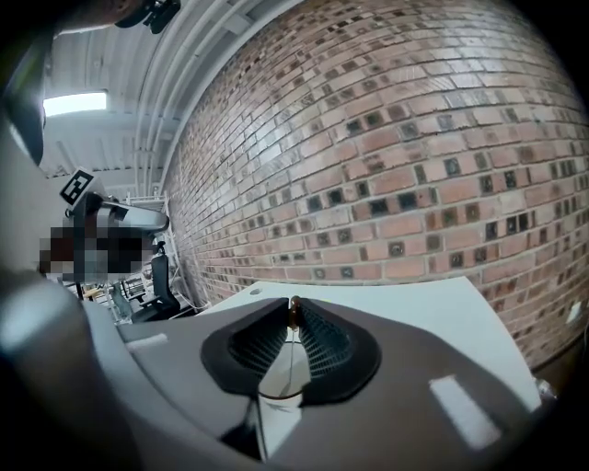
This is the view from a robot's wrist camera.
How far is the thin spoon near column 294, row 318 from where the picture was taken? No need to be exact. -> The camera is 10 cm from the thin spoon near column 294, row 318.
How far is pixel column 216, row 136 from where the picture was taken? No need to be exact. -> The camera is 71 cm from pixel column 216, row 136.
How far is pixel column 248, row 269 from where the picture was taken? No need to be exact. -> The camera is 71 cm from pixel column 248, row 269.
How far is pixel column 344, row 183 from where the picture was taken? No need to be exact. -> The camera is 38 cm from pixel column 344, row 183.
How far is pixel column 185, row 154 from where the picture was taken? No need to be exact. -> The camera is 107 cm from pixel column 185, row 154.
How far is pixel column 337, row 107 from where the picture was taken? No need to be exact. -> The camera is 34 cm from pixel column 337, row 107.
